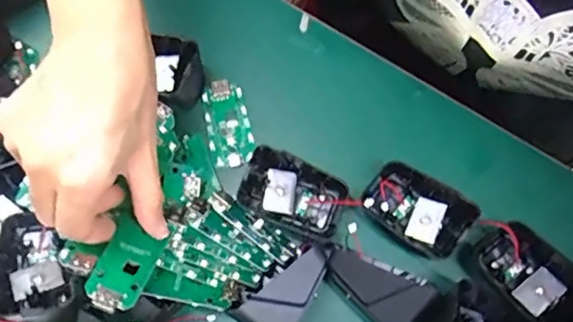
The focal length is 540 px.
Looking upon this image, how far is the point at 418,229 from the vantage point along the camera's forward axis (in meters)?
0.35

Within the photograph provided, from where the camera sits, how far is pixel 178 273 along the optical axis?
335mm

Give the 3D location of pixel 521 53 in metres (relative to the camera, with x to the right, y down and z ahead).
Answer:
(0.132, -0.061, 0.302)

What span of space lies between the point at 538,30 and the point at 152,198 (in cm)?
23.4

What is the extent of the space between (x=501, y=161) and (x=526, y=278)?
88mm

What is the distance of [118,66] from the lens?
26.8 centimetres

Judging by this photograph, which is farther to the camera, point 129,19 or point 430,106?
point 430,106

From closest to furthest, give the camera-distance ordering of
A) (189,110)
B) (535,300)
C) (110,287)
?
(110,287) < (535,300) < (189,110)

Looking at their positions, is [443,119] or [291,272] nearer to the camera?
[291,272]

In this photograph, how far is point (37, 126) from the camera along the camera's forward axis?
0.864ft

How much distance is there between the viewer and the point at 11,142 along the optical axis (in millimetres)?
265

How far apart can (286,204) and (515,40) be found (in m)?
0.17

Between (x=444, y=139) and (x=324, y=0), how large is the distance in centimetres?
20.7

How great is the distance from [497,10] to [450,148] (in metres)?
0.11

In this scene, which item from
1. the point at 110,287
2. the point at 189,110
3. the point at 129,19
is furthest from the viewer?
the point at 189,110

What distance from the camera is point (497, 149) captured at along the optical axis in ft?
1.29

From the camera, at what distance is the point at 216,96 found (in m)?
0.39

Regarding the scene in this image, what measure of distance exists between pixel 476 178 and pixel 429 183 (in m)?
0.05

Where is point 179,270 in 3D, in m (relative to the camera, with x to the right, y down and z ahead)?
(-0.067, 0.069, 0.335)

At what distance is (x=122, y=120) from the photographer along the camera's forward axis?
270mm

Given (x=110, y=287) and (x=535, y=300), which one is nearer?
(x=110, y=287)

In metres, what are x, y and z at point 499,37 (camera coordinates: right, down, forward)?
(0.124, -0.072, 0.312)

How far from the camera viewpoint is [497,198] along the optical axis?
1.234ft
